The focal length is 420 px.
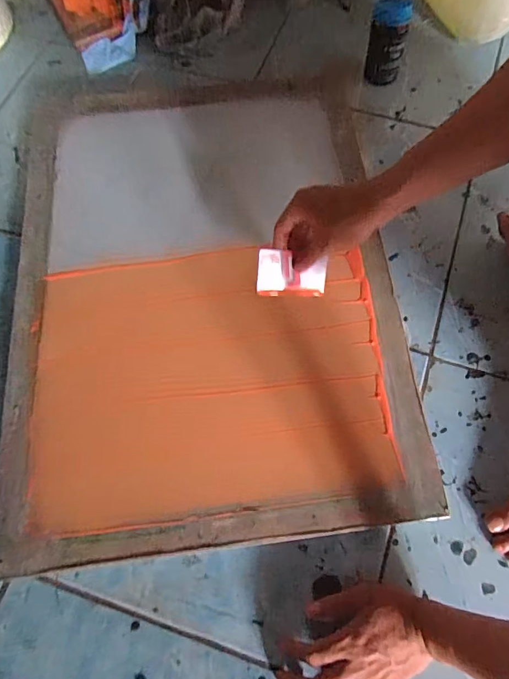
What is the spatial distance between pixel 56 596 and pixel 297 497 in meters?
0.293

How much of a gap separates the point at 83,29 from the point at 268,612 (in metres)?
0.968

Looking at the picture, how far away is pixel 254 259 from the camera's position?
59.3 cm

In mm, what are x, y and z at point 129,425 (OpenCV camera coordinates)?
(-148, 108, 529)

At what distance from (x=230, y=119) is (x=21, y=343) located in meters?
0.466

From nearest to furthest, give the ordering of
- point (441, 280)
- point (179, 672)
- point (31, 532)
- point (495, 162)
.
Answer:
point (495, 162)
point (179, 672)
point (31, 532)
point (441, 280)

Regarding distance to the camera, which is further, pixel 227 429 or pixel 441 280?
pixel 441 280

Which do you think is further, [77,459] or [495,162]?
[77,459]

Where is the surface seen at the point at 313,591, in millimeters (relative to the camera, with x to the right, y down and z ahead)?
(69, 282, 455)

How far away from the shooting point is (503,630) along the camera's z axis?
0.334 m

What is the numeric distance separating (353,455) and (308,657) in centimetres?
20.8

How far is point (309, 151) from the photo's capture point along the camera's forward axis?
704 mm

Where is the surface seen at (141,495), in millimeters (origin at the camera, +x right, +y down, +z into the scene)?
(-126, 183, 495)

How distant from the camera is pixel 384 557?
0.468 meters

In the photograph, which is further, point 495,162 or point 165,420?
point 165,420

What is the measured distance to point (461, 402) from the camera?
1.738 ft

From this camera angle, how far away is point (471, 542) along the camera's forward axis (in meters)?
0.467

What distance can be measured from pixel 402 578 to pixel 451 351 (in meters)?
0.292

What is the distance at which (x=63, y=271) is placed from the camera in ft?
2.033

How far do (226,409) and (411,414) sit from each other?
0.230m

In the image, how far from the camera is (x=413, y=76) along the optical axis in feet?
2.516

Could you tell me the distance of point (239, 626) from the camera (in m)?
0.455

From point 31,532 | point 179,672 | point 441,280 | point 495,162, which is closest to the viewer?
point 495,162
